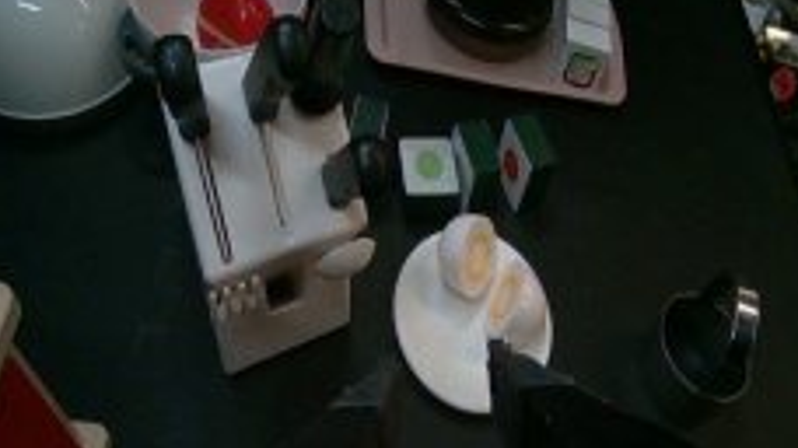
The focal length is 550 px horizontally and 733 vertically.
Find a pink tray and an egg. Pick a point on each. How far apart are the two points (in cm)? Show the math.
Pink tray: pixel (397, 26), depth ≈ 46.4 cm
Egg: pixel (467, 250), depth ≈ 33.1 cm
Gap in the image plane ≈ 15.9 cm
Depth gap = 46.4 - 33.1 = 13.3 cm
Distance = sqrt(gap in the image plane^2 + depth gap^2) = sqrt(15.9^2 + 13.3^2) = 20.7 cm
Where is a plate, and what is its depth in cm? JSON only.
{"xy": [442, 337], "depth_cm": 33.6}
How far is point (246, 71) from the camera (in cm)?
20.8
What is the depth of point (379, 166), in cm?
18.2
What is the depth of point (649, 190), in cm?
43.2
